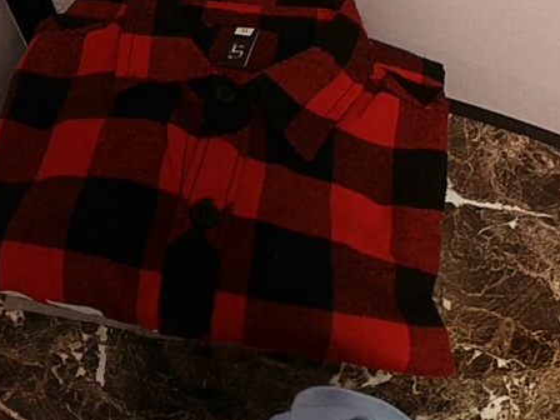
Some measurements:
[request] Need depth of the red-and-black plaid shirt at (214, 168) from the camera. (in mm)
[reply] 200 mm
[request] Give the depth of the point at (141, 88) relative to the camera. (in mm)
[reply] 219 mm
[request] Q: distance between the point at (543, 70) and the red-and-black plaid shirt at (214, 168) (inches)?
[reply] 12 in
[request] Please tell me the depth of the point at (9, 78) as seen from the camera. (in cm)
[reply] 34 cm
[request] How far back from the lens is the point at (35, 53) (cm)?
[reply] 23 cm
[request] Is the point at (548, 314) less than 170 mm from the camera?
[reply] no
